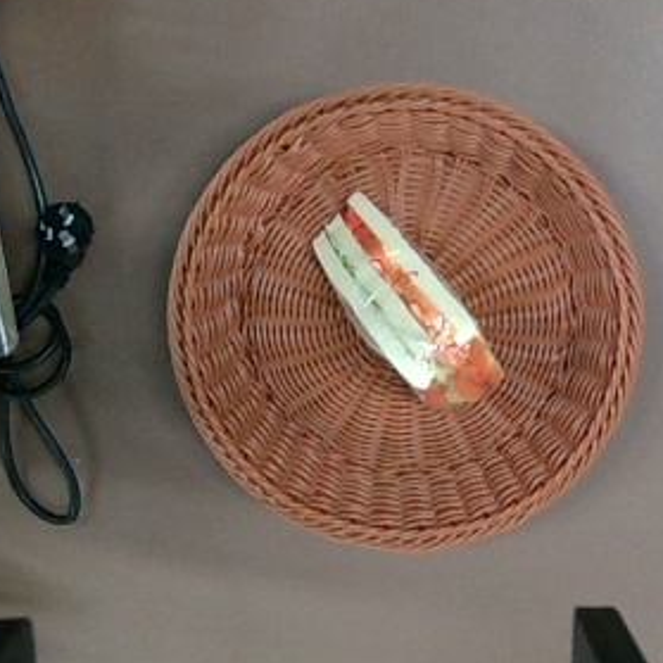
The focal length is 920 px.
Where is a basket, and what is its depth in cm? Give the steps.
Position in the image: (255, 367)
Edge pixels: (167, 318), (645, 318)
Apparent span = 645 - 167 = 478 px
Actual span: about 29.3 cm
Depth = focal length * actual span / apparent span = 920 * 29.3 / 478 = 56.4 cm
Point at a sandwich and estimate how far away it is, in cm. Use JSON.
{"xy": [407, 298], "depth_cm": 51.7}
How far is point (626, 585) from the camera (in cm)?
65.4
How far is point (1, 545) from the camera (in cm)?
67.1
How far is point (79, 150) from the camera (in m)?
0.606
